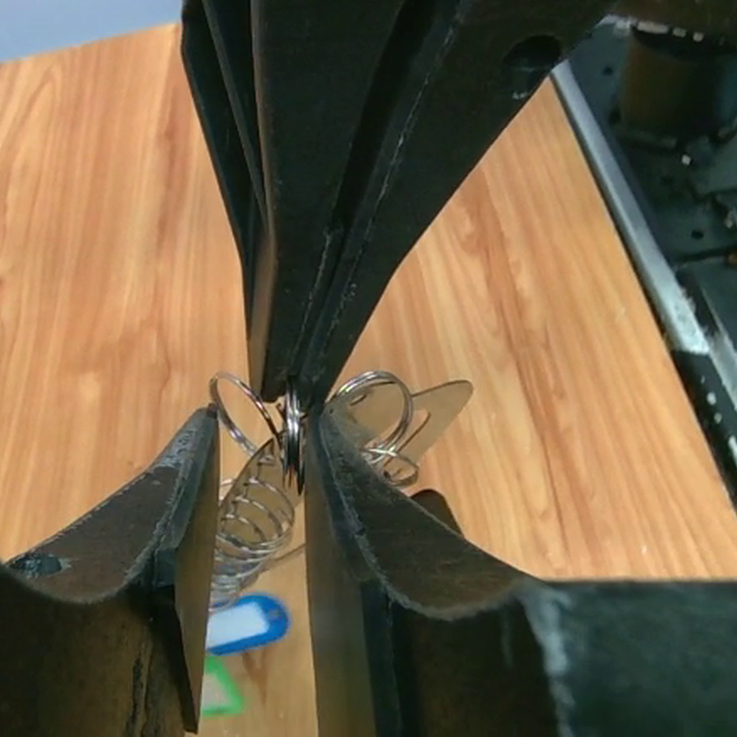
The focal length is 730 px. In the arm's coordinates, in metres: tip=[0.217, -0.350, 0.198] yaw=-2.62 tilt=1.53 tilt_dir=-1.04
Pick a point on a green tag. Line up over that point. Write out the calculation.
Green tag: at (222, 702)
Where the gripper would land: (383, 649)
Gap right in the picture ~ -0.070 m
Gap up in the picture ~ -0.017 m
Picture right, in the arm's axes = (cos(yaw), sin(yaw)) = (cos(-2.62), sin(-2.62)) = (-0.867, -0.498)
Picture up, in the arm's axes = (-sin(yaw), cos(yaw)) = (0.498, -0.867)
Move = gap right * picture right + gap up * picture up = -0.070 * (-0.867, -0.498) + (-0.017) * (0.498, -0.867) = (0.052, 0.050) m
Target = tip + move = (0.217, -0.350) + (0.052, 0.050) = (0.269, -0.300) m
Distance to move = sqrt(0.052**2 + 0.050**2) = 0.072 m
Lined up to begin with (within 0.02 m)? 0.072 >= 0.02, so no
